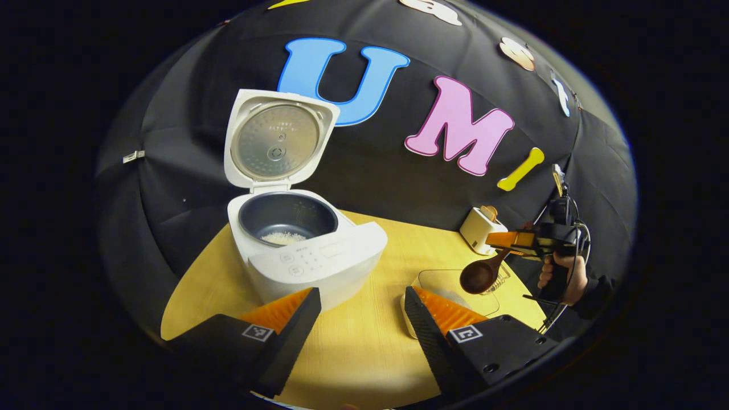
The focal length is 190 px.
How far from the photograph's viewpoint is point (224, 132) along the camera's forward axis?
0.40 meters

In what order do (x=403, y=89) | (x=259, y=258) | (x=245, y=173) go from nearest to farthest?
(x=259, y=258) → (x=245, y=173) → (x=403, y=89)

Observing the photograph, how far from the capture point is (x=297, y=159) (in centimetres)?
40.0

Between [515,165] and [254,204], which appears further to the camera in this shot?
[515,165]

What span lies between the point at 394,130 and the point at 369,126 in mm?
72

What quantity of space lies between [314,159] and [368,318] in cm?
43.5

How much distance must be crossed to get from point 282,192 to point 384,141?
0.32 m

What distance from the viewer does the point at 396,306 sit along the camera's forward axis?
0.36m

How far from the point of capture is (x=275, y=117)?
286 mm

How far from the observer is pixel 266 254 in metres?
0.18

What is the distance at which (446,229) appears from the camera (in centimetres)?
80.4

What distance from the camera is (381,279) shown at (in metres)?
0.44

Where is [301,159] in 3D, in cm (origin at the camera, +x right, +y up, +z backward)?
(-15.1, 13.9, -40.6)

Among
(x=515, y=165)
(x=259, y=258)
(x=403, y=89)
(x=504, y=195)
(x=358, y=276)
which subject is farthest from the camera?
(x=504, y=195)

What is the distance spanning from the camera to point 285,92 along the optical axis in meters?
0.35

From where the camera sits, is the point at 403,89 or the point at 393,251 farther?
the point at 393,251

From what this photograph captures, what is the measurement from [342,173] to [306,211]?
198mm

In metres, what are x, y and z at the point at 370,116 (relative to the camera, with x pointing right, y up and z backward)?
(0.017, 0.281, -0.427)

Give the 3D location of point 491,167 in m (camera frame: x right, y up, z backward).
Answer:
(0.478, 0.182, -0.546)

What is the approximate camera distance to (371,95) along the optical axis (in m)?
0.38

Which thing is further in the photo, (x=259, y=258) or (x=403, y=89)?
(x=403, y=89)

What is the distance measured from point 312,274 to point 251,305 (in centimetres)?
21.0

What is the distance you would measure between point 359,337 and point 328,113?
530 mm
